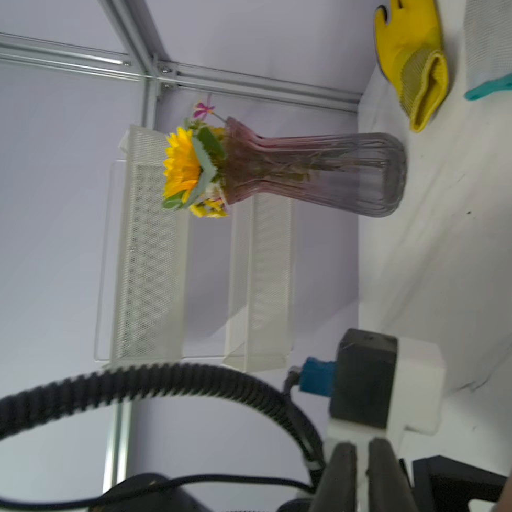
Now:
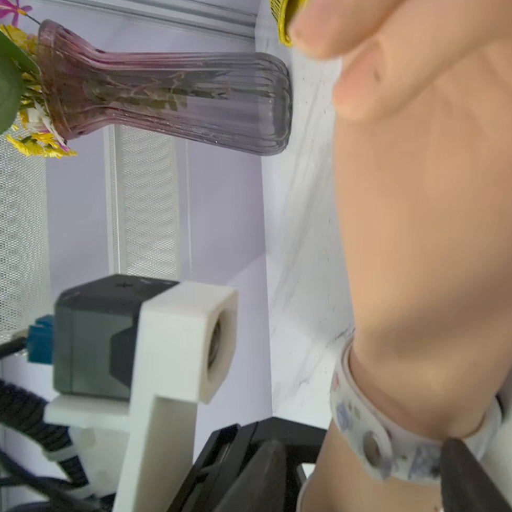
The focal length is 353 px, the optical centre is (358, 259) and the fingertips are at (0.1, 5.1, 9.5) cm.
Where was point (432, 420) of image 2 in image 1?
out of view
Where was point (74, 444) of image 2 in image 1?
[324, 458]
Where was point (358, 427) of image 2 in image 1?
out of view
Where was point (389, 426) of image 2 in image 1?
out of view
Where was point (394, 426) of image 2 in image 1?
out of view
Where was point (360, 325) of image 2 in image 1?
out of view
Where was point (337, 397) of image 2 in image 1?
out of view
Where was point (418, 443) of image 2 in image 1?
out of view
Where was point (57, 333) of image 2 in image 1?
[338, 373]
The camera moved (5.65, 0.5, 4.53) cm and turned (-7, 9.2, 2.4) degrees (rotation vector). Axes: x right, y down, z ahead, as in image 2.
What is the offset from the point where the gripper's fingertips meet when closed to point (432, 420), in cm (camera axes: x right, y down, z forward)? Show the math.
In image 1: out of view, so can't triangulate
Depth by eye ≈ 9.7 cm
Right of the camera ≈ 2.1 cm
Down from the camera ≈ 4.2 cm
From the fingertips = (right, down, depth) − fingertips = (2.1, 4.2, 9.7) − (0.1, 5.1, 9.5) = (2.0, -0.9, 0.2) cm
Between the fingers? maybe
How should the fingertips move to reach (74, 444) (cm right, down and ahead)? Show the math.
In image 1: (324, 458)
Lens distortion: small
With the camera's turn undone = (324, 458) rotated by (7, -9.2, -2.4) degrees = (276, 411)
Disparity in x = 276 − 74 = 202 px
Pixels from centre = 276 − 358 = -82 px
Depth = (focal length × move right − pixels from centre × move ahead) ÷ disparity = (353 × 5.65 − (-82) × 4.53) ÷ 202 = (1994.45 − (-371.46)) ÷ 202 = 2365.91 ÷ 202 = 11.7 cm
Right of the camera ≈ -9.4 cm
Down from the camera ≈ 5.8 cm
From the fingertips = (right, down, depth) − fingertips = (-9.4, 5.8, 11.7) − (0.1, 5.1, 9.5) = (-9.5, 0.7, 2.2) cm
Between the fingers? no
